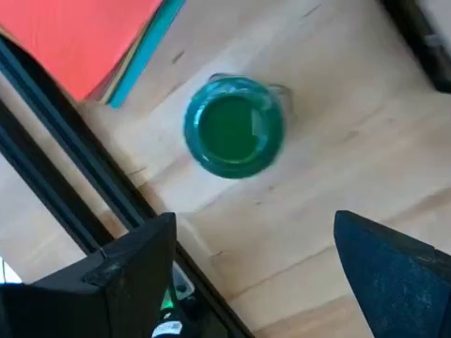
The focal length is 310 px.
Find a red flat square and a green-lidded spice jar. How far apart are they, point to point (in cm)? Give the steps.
Red flat square: at (64, 38), depth: about 22.5 cm
Green-lidded spice jar: at (233, 127), depth: about 12.8 cm
Difference across the image: about 14.8 cm
Depth difference = 22.5 - 12.8 = 9.7 cm
Distance = sqrt(difference across the image^2 + depth difference^2) = sqrt(14.8^2 + 9.7^2) = 17.7 cm
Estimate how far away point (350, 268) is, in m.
0.09
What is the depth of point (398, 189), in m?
0.23
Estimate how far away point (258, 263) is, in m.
0.27
